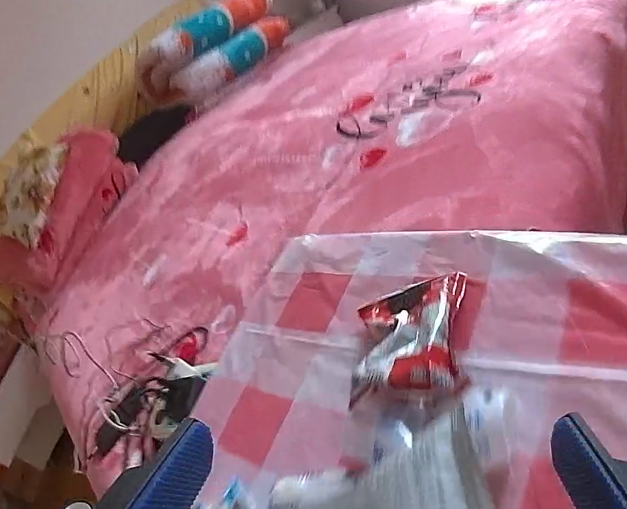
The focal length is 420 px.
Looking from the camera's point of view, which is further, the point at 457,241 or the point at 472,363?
the point at 457,241

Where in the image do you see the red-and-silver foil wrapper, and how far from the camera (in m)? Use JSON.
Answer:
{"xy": [413, 340], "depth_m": 0.249}

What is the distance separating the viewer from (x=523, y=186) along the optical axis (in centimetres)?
44.1

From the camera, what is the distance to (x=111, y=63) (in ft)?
6.27

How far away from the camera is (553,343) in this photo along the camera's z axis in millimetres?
208

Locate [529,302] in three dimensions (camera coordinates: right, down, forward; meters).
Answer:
(0.132, 0.028, 0.235)

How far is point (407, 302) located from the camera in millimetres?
280

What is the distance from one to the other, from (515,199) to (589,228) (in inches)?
4.09

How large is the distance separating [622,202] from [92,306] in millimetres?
1226

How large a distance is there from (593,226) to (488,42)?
576 millimetres

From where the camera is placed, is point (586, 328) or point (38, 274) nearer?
point (586, 328)

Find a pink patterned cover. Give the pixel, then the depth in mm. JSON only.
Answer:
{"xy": [383, 124], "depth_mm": 721}

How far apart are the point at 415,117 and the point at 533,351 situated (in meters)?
0.55

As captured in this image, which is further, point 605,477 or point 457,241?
point 457,241

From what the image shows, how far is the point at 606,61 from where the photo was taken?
1.962 ft

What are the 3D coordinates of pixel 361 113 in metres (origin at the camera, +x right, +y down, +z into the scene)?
(0.089, -0.283, 0.813)

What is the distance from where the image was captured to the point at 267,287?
0.40 meters

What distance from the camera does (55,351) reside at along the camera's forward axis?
975 mm

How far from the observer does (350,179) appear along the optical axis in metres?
0.65
